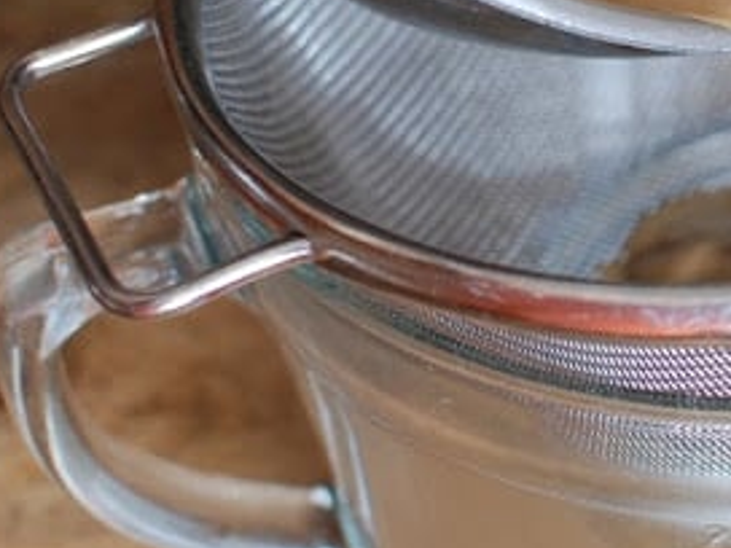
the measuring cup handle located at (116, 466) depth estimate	504mm
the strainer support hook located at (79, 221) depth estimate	442mm
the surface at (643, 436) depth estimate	456mm
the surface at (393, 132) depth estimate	578mm
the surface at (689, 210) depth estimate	627mm
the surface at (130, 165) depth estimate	608mm
